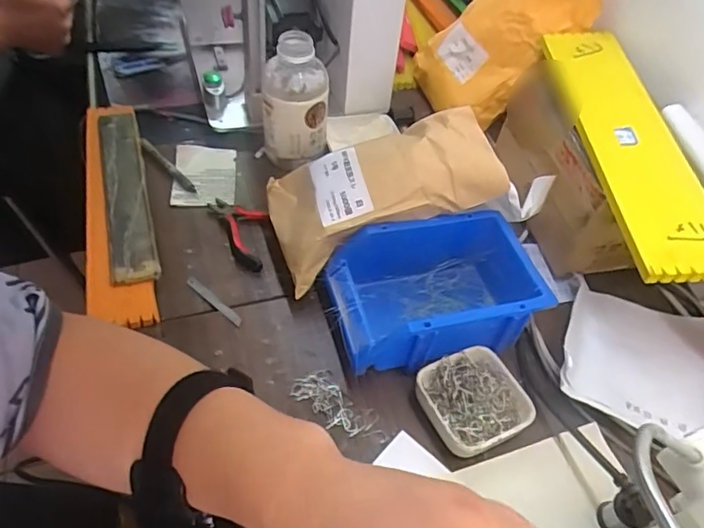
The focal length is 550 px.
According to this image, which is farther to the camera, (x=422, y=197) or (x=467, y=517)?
(x=422, y=197)

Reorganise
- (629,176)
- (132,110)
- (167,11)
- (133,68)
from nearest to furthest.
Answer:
1. (629,176)
2. (132,110)
3. (133,68)
4. (167,11)

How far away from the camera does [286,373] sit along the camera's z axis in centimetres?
49.4

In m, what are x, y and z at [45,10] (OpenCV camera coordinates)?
(-0.401, -0.332, 0.716)

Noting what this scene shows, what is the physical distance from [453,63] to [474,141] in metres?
0.278

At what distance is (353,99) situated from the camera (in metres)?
0.763

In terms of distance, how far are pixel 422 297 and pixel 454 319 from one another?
0.100 m

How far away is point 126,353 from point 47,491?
0.687 ft

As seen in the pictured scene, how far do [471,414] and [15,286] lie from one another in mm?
352

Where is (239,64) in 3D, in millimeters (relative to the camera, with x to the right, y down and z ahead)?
(-159, -283, 778)

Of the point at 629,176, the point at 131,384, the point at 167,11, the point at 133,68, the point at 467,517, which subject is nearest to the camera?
the point at 467,517

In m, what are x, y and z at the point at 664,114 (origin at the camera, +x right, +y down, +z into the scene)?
(0.313, -0.150, 0.553)

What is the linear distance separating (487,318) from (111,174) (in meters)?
0.441

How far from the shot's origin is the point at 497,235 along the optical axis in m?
0.541

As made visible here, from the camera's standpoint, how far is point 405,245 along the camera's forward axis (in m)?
0.536

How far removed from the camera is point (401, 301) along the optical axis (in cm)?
55.3

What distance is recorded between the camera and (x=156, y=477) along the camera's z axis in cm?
31.4

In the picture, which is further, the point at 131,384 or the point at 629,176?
the point at 629,176

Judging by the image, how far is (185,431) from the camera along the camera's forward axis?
30.0cm

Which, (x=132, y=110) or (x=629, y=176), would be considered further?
(x=132, y=110)

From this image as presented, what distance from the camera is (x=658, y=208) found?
1.568ft

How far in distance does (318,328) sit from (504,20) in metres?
0.449

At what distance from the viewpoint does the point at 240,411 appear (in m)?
0.308
